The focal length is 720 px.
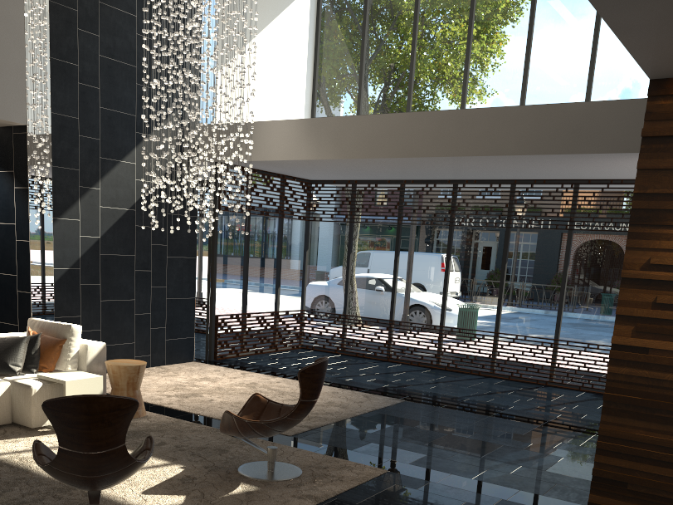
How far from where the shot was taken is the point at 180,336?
391 inches

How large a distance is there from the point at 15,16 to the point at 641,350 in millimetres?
6850

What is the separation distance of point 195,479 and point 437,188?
7142 millimetres

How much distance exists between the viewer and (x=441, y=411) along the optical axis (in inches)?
310

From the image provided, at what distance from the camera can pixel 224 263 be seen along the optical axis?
10669mm

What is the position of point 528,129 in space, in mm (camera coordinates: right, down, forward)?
(2019, -1256, 8054)

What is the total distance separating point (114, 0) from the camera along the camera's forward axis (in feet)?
29.3

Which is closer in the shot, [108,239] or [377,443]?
[377,443]

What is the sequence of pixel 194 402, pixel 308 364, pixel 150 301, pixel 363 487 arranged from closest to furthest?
pixel 363 487 → pixel 194 402 → pixel 150 301 → pixel 308 364

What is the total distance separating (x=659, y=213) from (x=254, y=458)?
132 inches

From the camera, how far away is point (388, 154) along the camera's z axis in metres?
8.94

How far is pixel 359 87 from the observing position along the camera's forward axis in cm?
1189

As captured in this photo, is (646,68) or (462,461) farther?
(462,461)

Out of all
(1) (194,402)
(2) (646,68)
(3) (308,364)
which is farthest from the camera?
(3) (308,364)

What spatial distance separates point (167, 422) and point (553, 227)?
613 centimetres

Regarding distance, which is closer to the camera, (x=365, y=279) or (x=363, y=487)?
(x=363, y=487)

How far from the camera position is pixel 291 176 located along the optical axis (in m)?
11.8

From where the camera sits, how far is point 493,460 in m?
5.99

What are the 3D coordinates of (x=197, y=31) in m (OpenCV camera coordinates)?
(-1.60, -2.47, 8.88)

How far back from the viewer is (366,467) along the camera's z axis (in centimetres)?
552

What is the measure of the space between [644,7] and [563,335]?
715 centimetres

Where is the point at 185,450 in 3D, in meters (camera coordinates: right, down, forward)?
(-1.24, 1.60, 5.66)

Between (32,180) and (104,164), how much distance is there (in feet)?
3.33
